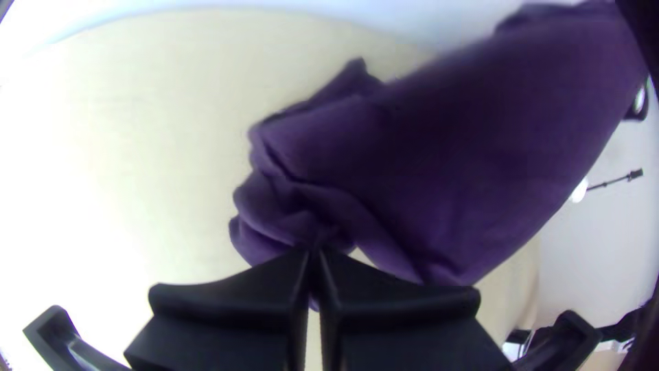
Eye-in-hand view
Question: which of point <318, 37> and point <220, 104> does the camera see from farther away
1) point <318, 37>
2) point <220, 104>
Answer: 1)

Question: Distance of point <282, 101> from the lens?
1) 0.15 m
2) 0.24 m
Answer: 2)

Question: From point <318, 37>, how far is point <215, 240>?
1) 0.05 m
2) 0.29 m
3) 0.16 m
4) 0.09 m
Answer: 2)

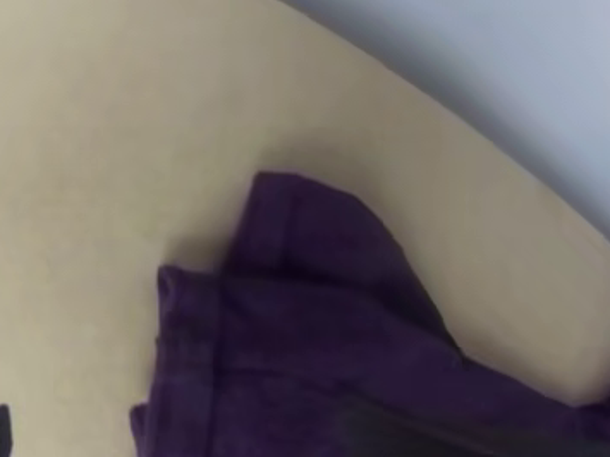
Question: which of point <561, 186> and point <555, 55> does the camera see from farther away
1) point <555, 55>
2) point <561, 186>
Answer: 2)

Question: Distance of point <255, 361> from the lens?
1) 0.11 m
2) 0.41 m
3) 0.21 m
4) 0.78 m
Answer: 3)

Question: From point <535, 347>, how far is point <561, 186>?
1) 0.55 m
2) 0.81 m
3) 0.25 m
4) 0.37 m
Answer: 4)

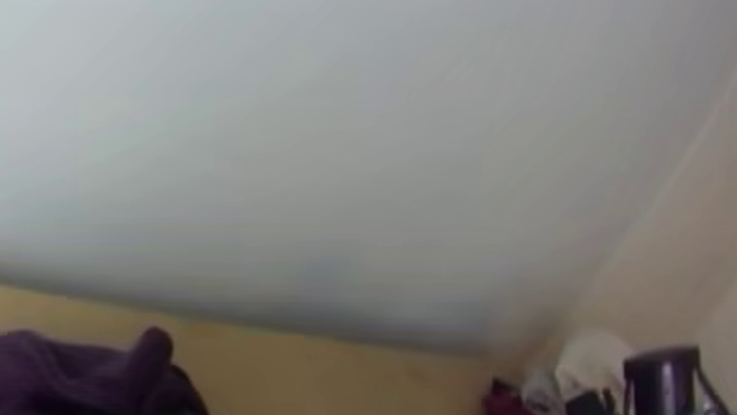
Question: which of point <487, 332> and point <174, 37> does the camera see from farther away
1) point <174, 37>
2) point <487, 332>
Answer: 2)

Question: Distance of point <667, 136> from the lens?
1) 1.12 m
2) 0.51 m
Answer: 1)

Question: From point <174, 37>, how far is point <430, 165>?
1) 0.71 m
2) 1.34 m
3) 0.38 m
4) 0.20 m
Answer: 3)

